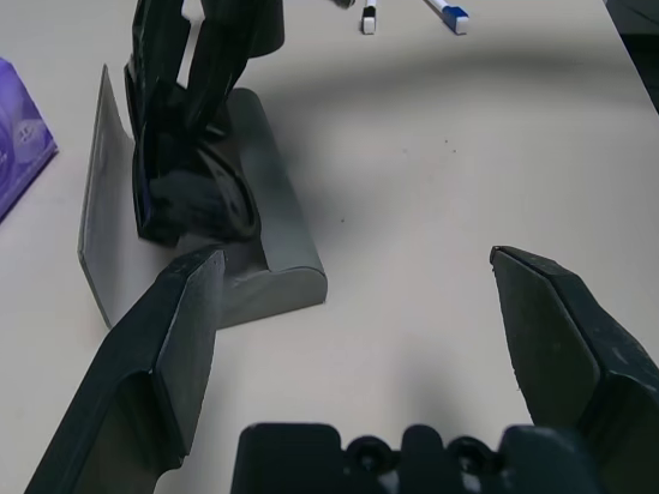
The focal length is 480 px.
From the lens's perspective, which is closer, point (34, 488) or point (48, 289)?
point (34, 488)

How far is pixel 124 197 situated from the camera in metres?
0.23

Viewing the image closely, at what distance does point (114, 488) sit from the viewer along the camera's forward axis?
0.07 meters

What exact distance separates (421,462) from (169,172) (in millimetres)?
153

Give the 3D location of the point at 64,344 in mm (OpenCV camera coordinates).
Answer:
(-106, 39, 188)

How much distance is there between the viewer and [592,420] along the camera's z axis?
0.08m

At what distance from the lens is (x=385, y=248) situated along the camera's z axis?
21.4 cm

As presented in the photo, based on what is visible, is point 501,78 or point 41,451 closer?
point 41,451

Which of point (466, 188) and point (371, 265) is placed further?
point (466, 188)

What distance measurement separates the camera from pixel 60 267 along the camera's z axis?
0.22 meters

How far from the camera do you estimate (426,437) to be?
0.06 metres

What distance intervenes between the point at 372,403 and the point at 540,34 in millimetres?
337

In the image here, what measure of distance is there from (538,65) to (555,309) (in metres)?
0.29

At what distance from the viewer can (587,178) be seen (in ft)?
0.79

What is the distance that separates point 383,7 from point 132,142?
0.902ft

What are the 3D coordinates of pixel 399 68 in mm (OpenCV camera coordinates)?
(51, -130, 339)

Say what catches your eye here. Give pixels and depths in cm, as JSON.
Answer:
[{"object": "grey case", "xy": [282, 209], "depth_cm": 20.1}]

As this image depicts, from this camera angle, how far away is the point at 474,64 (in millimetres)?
337
